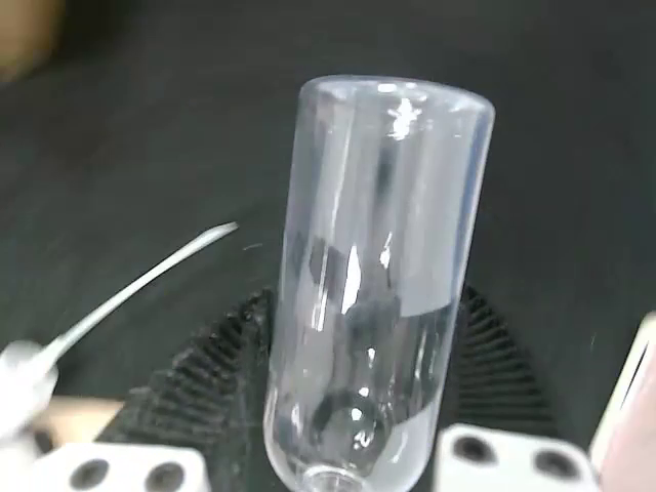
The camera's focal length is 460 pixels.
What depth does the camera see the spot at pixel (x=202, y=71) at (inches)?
6.9 in.
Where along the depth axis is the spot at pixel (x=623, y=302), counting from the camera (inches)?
8.9 in.
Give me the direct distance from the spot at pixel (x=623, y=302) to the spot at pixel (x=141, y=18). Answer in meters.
0.244 m.
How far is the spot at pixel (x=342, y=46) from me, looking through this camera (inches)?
7.0 in.
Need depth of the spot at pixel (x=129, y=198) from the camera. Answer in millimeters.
182 mm.
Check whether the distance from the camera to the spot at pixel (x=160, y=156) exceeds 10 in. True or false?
False.
